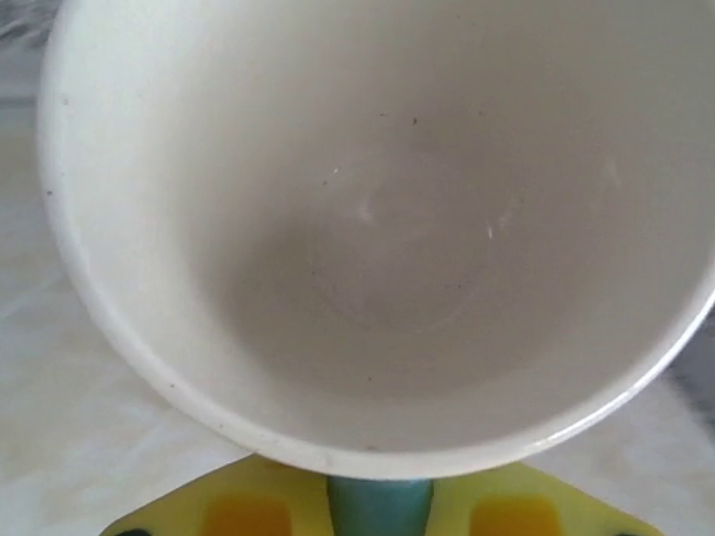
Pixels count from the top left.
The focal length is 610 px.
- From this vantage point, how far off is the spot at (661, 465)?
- Its depth is about 561 millimetres.
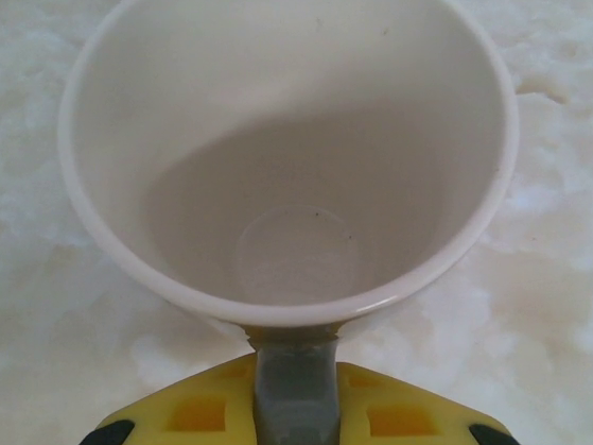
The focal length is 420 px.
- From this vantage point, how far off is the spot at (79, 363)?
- Its depth is about 162 millimetres.
